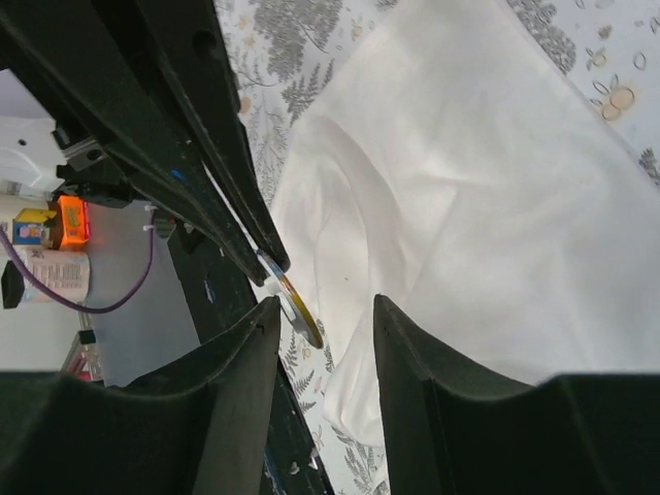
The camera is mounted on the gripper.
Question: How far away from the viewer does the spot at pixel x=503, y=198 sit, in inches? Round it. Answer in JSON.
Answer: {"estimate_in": 9}

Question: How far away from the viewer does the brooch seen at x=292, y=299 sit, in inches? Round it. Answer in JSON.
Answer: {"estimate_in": 5}

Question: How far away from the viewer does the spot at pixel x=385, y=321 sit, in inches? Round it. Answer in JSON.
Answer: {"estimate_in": 5}

